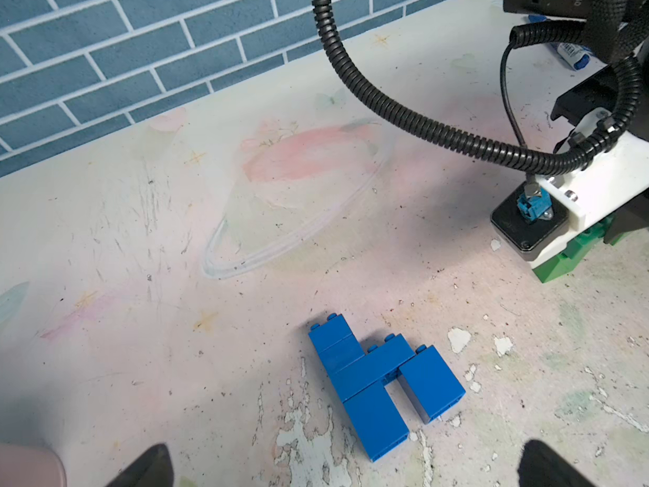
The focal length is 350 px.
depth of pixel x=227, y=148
455 mm
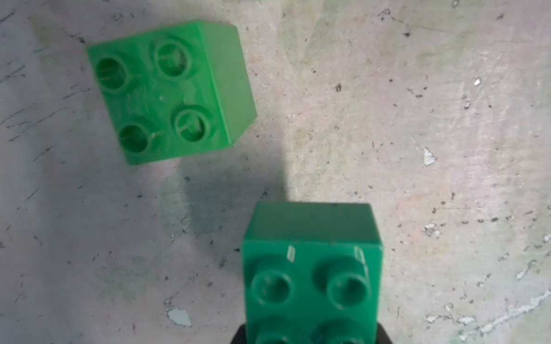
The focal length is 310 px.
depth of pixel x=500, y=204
119 mm
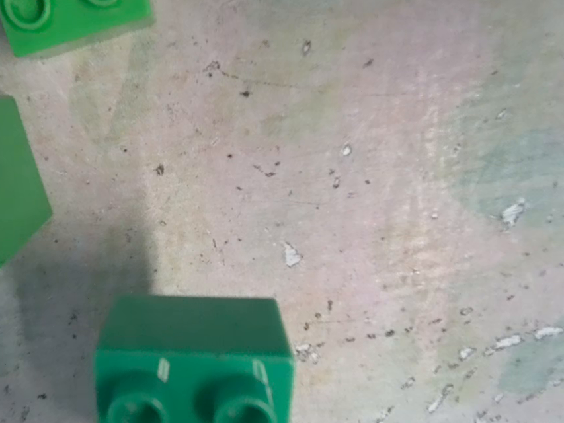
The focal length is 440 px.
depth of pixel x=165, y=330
73 mm
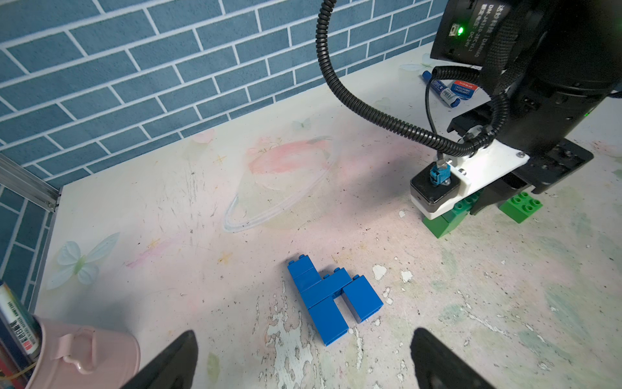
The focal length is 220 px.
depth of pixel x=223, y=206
390 mm
